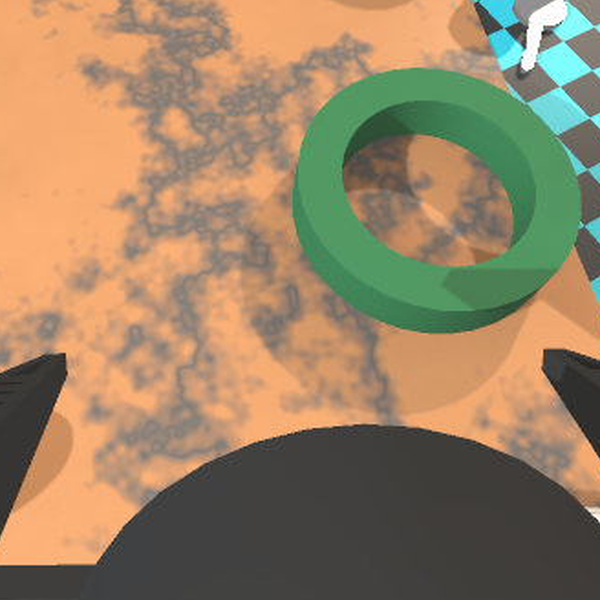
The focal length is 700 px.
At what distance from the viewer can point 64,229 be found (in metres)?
0.28

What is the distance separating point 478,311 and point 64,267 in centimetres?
15.7

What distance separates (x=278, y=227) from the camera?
0.936 feet

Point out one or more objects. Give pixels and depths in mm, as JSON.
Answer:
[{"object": "key", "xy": [536, 19], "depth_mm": 340}]

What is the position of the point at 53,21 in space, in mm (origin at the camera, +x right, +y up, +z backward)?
(-117, 132, -315)

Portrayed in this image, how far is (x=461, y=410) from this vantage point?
26.4 centimetres

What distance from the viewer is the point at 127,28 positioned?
31.8cm

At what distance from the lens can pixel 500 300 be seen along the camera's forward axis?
0.26 metres

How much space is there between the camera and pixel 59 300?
264 mm

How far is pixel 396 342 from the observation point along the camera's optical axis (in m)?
0.27

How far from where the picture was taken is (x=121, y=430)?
24.9cm

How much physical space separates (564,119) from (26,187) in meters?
0.24

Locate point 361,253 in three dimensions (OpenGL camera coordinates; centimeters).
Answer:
(2.2, 1.7, -25.7)
